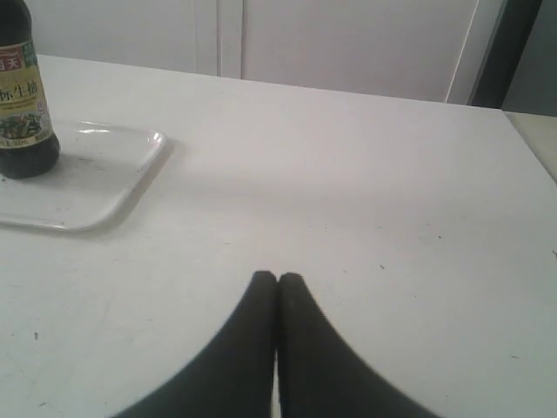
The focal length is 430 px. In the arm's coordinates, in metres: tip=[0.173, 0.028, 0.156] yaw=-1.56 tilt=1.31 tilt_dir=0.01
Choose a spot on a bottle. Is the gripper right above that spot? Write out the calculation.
Bottle: at (23, 104)
Going straight down, the gripper lands: below the image
Offset right in the image ≈ -0.227 m
Offset up in the image ≈ 0.288 m
Image right, in the arm's axes = (cos(yaw), sin(yaw)) = (cos(-1.56), sin(-1.56)) = (0.011, -1.000)
Image up, in the arm's axes = (-sin(yaw), cos(yaw)) = (1.000, 0.011)
Move = offset right * image right + offset up * image up = -0.227 * (0.011, -1.000) + 0.288 * (1.000, 0.011) = (0.286, 0.230) m
Goal = tip + move = (0.173, 0.028) + (0.286, 0.230) = (0.459, 0.258) m
Length of the move = sqrt(0.286^2 + 0.230^2) = 0.367 m
Lined up (within 0.02 m)? 0.367 >= 0.02, so no
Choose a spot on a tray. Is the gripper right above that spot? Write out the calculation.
Tray: at (96, 186)
Going straight down, the gripper lands: below the image
Offset right in the image ≈ -0.172 m
Offset up in the image ≈ 0.273 m
Image right, in the arm's axes = (cos(yaw), sin(yaw)) = (cos(-1.56), sin(-1.56)) = (0.011, -1.000)
Image up, in the arm's axes = (-sin(yaw), cos(yaw)) = (1.000, 0.011)
Move = offset right * image right + offset up * image up = -0.172 * (0.011, -1.000) + 0.273 * (1.000, 0.011) = (0.271, 0.175) m
Goal = tip + move = (0.173, 0.028) + (0.271, 0.175) = (0.444, 0.203) m
Length of the move = sqrt(0.271^2 + 0.175^2) = 0.323 m
Lined up (within 0.02 m)? 0.323 >= 0.02, so no
